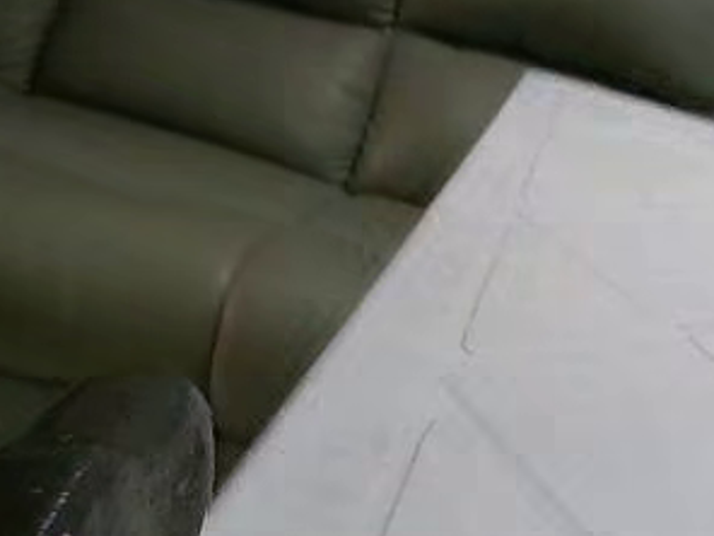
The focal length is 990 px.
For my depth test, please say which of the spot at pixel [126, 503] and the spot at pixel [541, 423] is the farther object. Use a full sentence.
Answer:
Between the spot at pixel [541, 423] and the spot at pixel [126, 503], the one that lies farther from the camera is the spot at pixel [541, 423].
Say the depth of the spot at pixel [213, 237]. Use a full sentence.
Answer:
The depth of the spot at pixel [213, 237] is 100.3 cm.
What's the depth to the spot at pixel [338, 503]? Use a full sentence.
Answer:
Measured from the camera, the spot at pixel [338, 503] is 20.3 cm away.
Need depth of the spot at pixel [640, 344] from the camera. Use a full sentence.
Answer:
The spot at pixel [640, 344] is at a depth of 32.1 cm.
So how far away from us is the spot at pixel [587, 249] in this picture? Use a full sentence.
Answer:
The distance from the camera to the spot at pixel [587, 249] is 40.3 cm.
